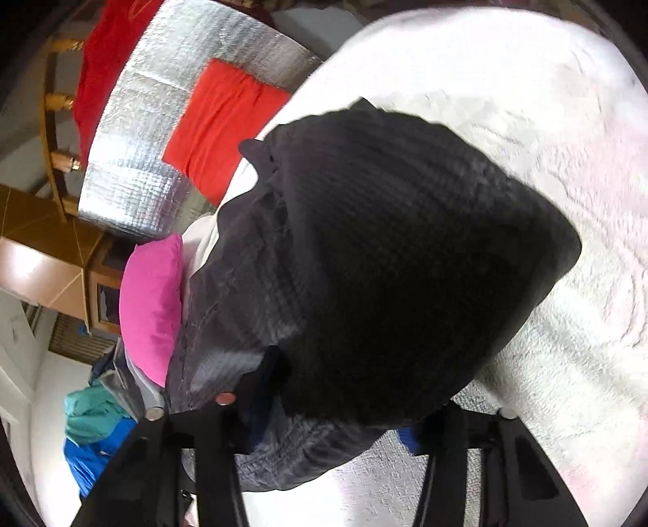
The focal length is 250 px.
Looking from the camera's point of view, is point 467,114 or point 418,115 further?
point 418,115

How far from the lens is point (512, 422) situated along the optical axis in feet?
0.195

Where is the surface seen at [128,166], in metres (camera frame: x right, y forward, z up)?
(-0.740, 0.638, 0.444)

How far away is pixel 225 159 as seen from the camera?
588 mm

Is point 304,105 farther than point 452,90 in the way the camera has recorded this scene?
Yes

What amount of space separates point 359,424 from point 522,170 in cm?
13.9

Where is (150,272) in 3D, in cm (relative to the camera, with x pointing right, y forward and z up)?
(-40.5, 47.4, 2.9)

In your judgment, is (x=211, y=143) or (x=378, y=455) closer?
(x=378, y=455)

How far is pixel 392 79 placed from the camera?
0.182 metres

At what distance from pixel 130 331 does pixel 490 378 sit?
739 mm

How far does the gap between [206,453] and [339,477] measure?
4.58 inches

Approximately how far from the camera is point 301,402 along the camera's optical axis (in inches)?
3.87

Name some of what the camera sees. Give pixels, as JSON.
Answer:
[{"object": "white bedspread", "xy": [546, 121]}]

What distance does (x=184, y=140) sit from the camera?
61.7cm

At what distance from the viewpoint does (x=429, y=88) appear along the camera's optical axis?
14.4cm

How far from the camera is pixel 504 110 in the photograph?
0.309 feet

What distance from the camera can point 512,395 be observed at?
0.076 m
